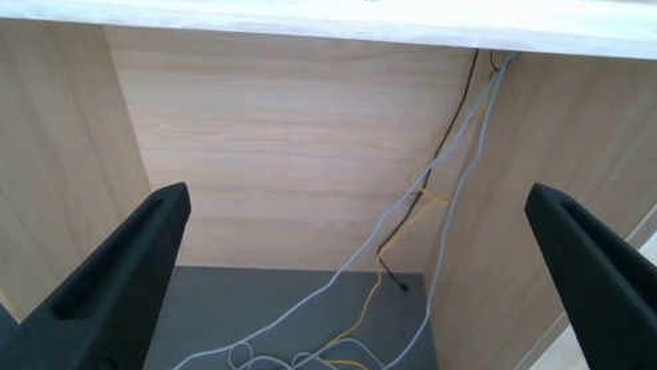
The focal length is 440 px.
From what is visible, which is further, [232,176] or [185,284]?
[185,284]

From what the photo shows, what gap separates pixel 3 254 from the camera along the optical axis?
0.611 metres

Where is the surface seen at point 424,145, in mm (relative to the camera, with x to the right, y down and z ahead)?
(219, -86, 1050)

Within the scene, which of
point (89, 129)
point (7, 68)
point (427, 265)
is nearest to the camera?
point (7, 68)

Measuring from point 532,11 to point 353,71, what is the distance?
58.2cm

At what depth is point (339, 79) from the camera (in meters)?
0.937

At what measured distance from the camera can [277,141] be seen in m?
1.041

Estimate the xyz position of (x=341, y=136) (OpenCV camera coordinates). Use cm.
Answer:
(2.8, -10.5, 103.2)

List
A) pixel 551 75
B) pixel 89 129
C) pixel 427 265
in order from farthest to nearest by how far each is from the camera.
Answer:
pixel 427 265
pixel 89 129
pixel 551 75

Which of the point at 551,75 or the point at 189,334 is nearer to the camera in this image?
the point at 551,75

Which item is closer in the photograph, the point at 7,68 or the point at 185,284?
the point at 7,68

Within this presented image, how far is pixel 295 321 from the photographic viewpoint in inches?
48.79

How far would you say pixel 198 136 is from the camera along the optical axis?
1.032m

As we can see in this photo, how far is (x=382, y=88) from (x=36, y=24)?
598 millimetres

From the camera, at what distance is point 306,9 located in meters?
0.339

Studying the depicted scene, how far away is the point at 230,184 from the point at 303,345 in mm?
468

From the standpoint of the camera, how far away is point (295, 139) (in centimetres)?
103.8

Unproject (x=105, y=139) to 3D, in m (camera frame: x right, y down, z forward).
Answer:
(-0.431, -0.086, 0.894)

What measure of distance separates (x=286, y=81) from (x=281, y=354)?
0.694 m

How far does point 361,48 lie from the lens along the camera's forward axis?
89.9cm

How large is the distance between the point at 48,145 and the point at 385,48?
60.3cm

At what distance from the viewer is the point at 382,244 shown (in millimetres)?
1280

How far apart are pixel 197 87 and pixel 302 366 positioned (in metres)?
0.728
